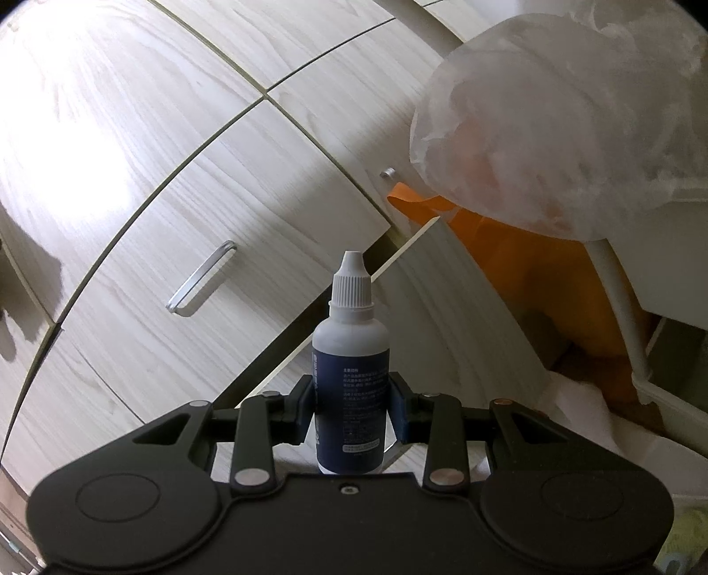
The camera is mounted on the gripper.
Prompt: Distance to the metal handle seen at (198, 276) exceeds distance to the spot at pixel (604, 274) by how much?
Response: 0.115 metres

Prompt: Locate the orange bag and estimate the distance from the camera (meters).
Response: (522, 274), 0.307 metres

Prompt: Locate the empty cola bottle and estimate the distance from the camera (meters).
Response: I don't see the empty cola bottle anywhere in the frame.

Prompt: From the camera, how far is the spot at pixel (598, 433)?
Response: 0.227 metres

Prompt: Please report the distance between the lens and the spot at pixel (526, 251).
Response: 0.271 metres

